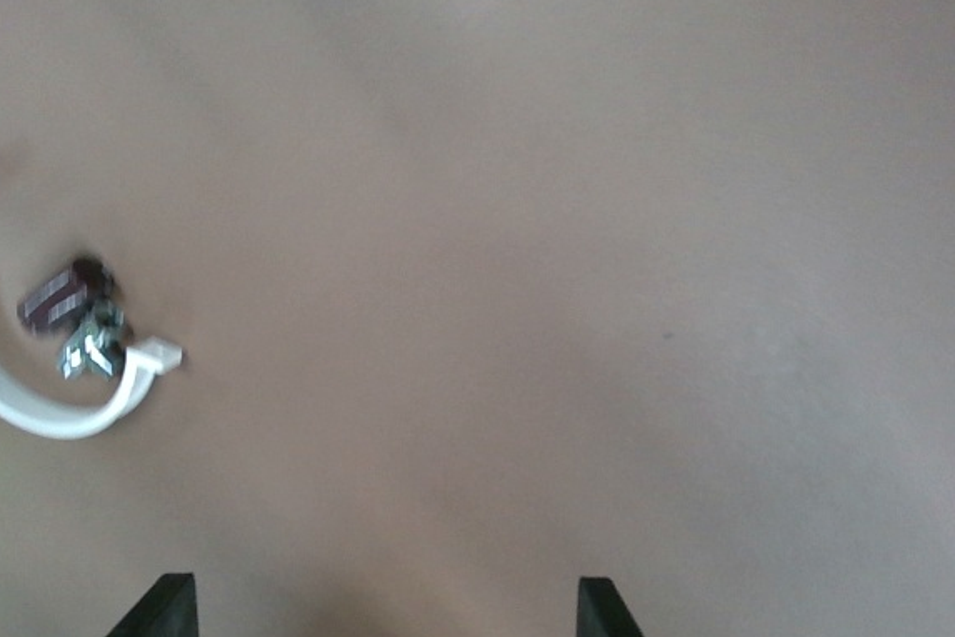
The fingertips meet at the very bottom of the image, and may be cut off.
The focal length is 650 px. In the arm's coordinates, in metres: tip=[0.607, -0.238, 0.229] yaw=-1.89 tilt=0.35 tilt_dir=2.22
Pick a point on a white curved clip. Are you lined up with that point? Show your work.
White curved clip: pixel (24, 409)
Where the gripper would land: (488, 330)
Error right in the picture ≈ -0.333 m
Error up in the picture ≈ -0.073 m
Picture right, in the arm's axes = (cos(yaw), sin(yaw)) = (cos(-1.89), sin(-1.89)) = (-0.314, -0.949)
Picture up, in the arm's axes = (-sin(yaw), cos(yaw)) = (0.949, -0.314)
Move = error right × picture right + error up × picture up = -0.333 × (-0.314, -0.949) + (-0.073) × (0.949, -0.314) = (0.035, 0.339) m
Goal = tip + move = (0.607, -0.238) + (0.035, 0.339) = (0.642, 0.101) m
Distance to move = √(0.035² + 0.339²) = 0.341 m
Lined up (within 0.02 m)? 0.341 ≥ 0.02, so no
